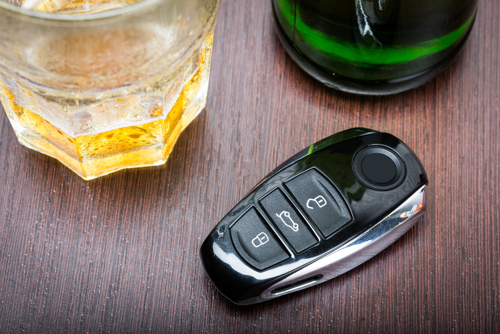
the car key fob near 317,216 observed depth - 8.0 in.
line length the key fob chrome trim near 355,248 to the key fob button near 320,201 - 0.7 in.
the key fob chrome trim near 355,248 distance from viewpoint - 8.0 in.
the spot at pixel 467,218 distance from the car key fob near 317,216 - 2.1 in.
